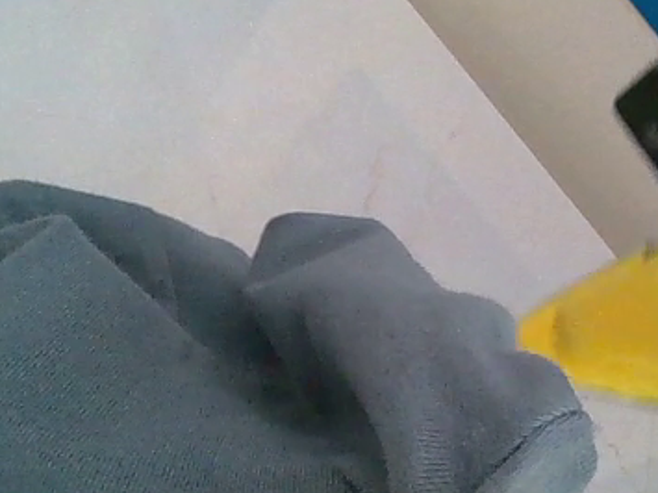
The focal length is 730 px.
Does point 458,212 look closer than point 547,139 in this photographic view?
Yes

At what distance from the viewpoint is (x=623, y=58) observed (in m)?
0.63

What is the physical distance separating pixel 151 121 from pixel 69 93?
41 millimetres

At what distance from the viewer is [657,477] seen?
482 millimetres

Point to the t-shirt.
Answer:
(97, 414)

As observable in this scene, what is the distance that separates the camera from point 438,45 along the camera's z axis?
0.64 m

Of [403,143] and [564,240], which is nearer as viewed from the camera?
[403,143]

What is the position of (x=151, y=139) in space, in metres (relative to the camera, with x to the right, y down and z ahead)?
(-0.090, -0.054, 0.393)

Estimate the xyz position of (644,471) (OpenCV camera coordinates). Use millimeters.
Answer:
(219, 157, 477)

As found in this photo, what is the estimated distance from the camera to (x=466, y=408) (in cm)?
10.0

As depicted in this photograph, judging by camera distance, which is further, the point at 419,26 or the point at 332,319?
the point at 419,26

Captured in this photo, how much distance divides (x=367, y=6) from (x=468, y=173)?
0.16m

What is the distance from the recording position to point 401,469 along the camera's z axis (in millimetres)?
95

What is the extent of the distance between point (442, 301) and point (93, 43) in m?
0.34

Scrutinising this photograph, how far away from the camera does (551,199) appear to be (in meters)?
0.61

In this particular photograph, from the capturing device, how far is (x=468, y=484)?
0.09 m

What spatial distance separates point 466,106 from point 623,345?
0.44 metres

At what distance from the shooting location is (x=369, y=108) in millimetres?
525
